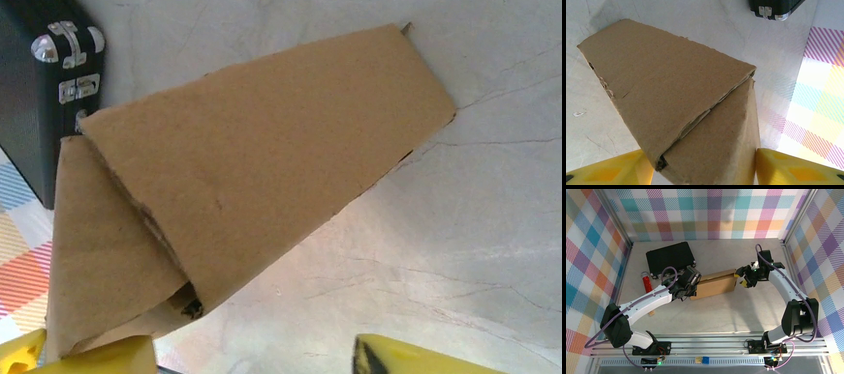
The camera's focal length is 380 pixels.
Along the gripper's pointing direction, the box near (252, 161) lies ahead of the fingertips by 1.3 inches.
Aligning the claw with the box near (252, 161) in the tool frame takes 0.0 inches to the left and 1.5 inches up.
